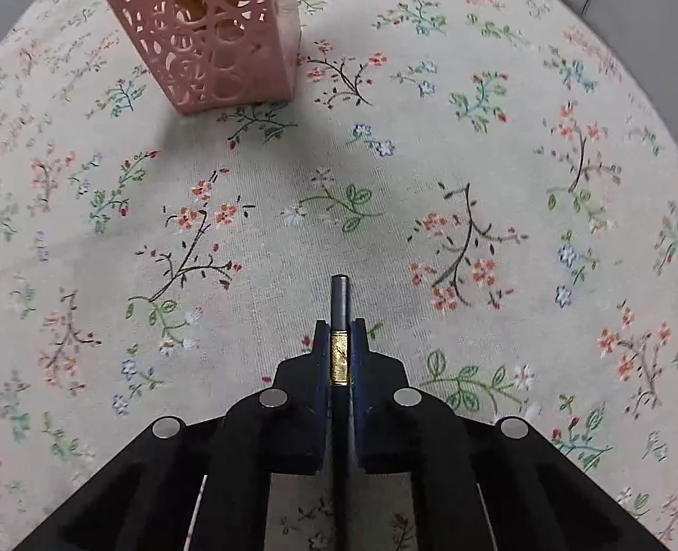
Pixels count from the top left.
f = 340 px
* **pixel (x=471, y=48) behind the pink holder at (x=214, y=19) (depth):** 2.3 inches.
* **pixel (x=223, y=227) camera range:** 5.5 inches.
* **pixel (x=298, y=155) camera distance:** 5.8 inches.
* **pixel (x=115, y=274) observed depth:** 5.5 inches.
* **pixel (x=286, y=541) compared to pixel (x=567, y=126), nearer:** Pixel (x=286, y=541).
